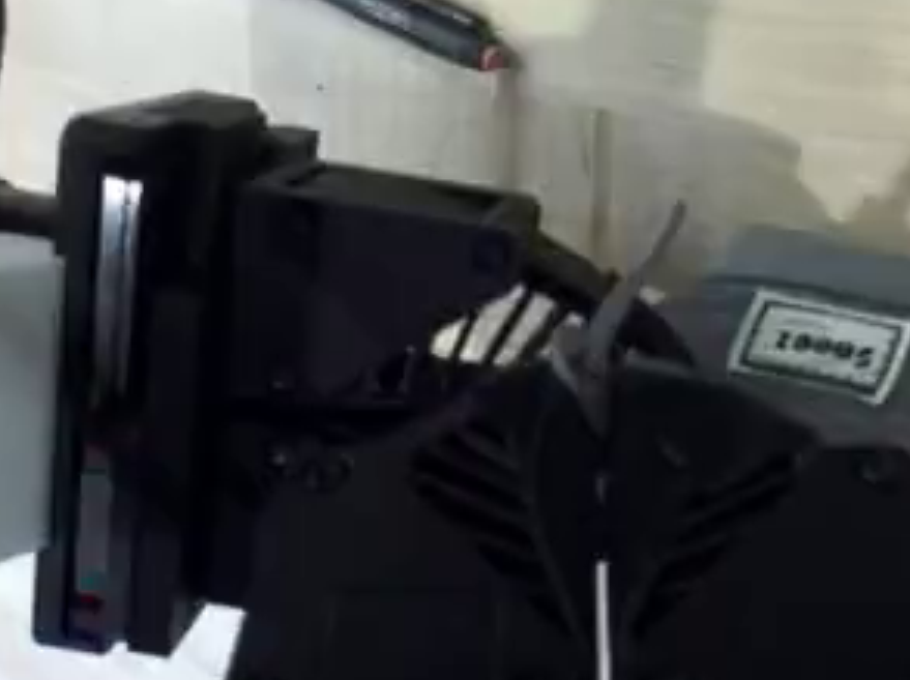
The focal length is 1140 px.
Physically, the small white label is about 0.034m in length.
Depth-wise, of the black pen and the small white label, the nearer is the small white label.
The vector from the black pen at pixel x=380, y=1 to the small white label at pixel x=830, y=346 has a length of 0.181m.
